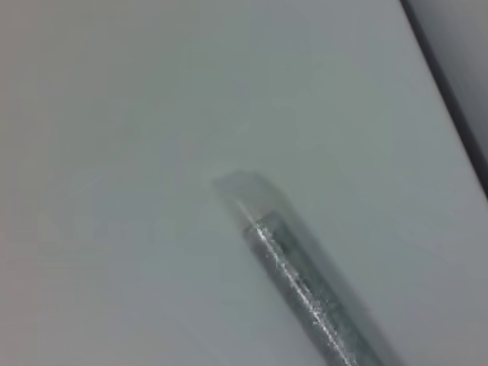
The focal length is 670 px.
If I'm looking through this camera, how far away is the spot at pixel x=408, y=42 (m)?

0.262

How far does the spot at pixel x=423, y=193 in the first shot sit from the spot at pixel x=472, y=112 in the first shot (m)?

0.046

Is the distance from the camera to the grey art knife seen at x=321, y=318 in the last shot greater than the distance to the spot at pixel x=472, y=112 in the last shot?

no

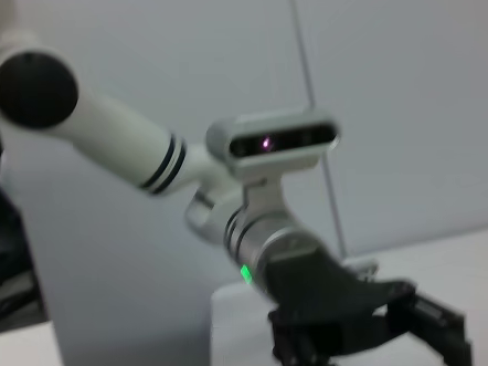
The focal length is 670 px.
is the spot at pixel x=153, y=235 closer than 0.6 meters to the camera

no

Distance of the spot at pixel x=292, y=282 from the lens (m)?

0.442

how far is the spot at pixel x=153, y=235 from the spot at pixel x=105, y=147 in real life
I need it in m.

0.378

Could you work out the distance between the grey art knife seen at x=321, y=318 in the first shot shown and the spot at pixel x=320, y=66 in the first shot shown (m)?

0.098

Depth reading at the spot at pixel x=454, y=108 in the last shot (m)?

0.898

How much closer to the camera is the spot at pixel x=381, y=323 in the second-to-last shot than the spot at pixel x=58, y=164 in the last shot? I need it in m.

0.646

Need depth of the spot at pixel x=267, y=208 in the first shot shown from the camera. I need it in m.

0.230

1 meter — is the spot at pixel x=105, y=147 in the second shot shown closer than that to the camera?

yes

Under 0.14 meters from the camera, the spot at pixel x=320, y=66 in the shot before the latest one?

no

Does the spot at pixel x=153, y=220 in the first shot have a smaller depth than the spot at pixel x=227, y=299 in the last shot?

yes

